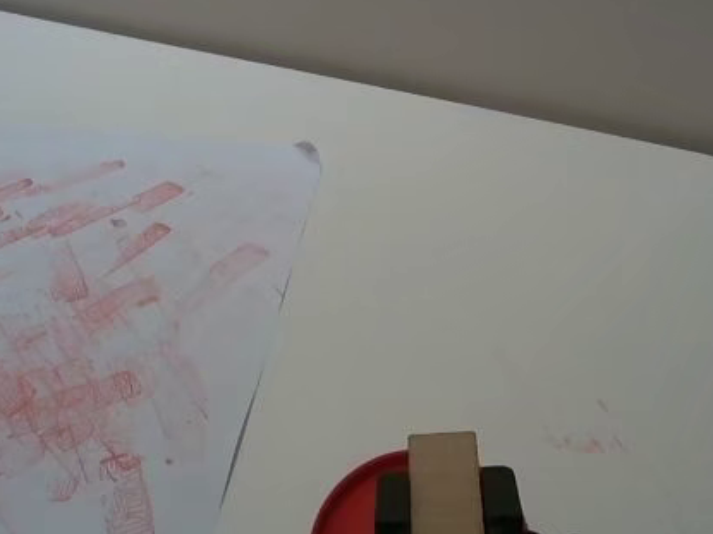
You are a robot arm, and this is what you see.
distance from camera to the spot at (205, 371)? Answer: roughly 24.6 cm
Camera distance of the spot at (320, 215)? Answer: roughly 29.4 cm
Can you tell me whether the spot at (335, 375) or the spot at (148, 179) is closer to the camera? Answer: the spot at (335, 375)
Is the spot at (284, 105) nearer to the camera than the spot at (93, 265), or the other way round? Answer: the spot at (93, 265)
